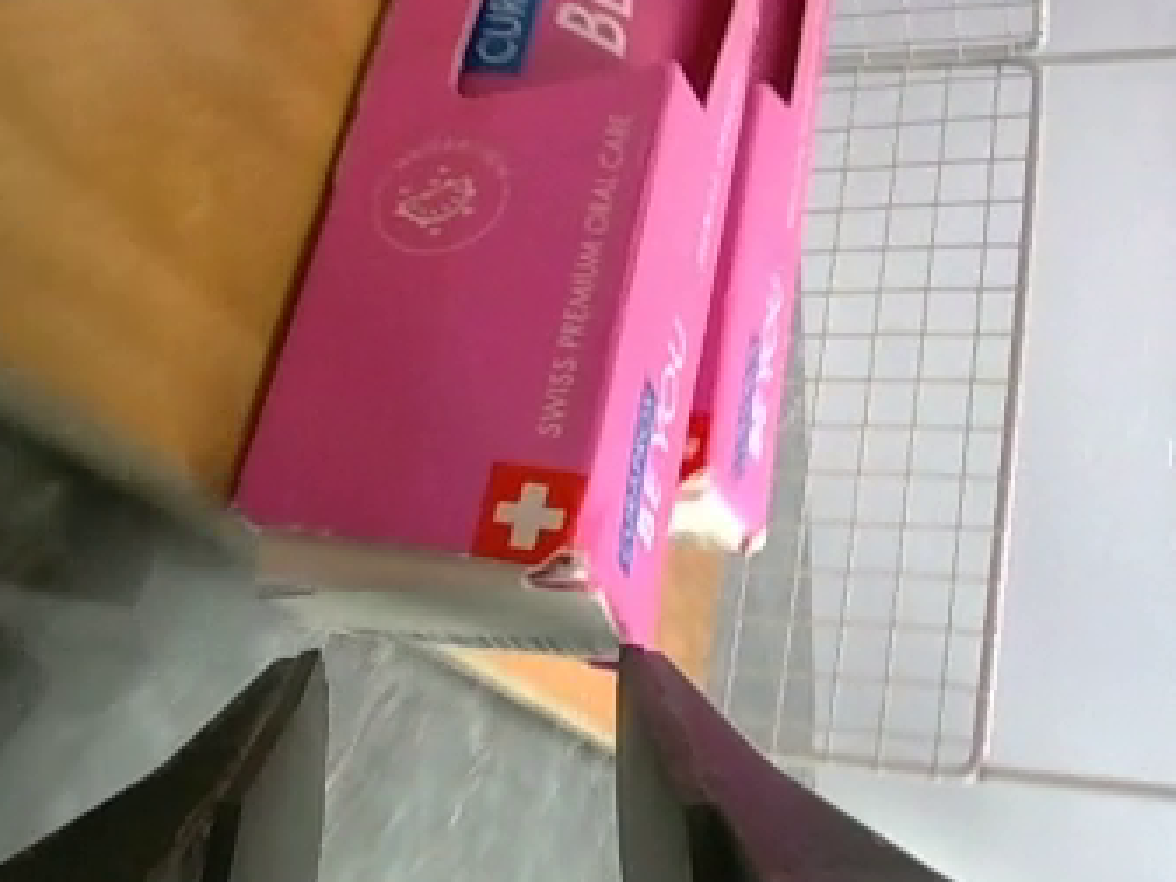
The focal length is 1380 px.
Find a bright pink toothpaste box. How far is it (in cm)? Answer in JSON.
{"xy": [460, 470], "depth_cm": 13.7}
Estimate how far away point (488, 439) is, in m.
0.14
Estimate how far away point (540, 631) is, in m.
0.15
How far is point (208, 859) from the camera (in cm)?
8.6
